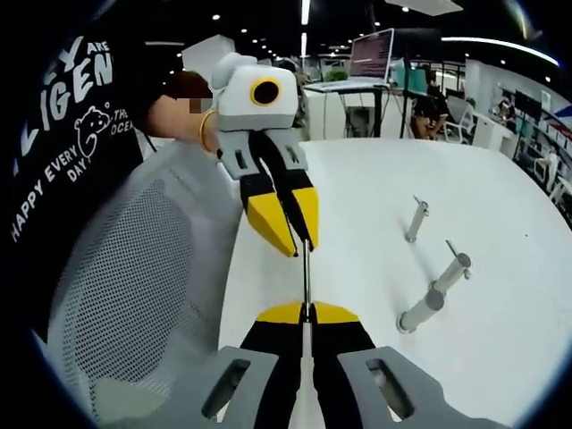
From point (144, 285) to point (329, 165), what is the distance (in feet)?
1.334

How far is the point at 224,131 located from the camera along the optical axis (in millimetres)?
155

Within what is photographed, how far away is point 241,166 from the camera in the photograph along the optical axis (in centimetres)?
14.4

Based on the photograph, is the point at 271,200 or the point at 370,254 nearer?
the point at 271,200

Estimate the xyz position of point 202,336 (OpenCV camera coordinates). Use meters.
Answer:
(-0.145, 0.179, 0.219)

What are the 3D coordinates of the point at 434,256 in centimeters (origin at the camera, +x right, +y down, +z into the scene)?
(18.4, 5.2, 20.4)

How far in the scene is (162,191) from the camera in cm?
22.0

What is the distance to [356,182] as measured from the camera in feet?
1.135

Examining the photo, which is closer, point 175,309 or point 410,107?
point 175,309

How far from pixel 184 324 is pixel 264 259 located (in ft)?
0.512

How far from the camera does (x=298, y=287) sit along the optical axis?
8.03 inches

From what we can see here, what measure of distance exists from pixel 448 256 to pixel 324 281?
7.10 inches

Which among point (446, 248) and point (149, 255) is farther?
point (446, 248)

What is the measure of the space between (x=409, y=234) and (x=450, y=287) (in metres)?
0.096

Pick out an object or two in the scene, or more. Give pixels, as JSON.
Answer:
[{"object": "mesh chair", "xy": [135, 295]}, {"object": "cotter pin", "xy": [306, 277]}]

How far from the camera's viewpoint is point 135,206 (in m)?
0.173

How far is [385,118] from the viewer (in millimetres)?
1693

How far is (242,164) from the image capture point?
0.474 feet
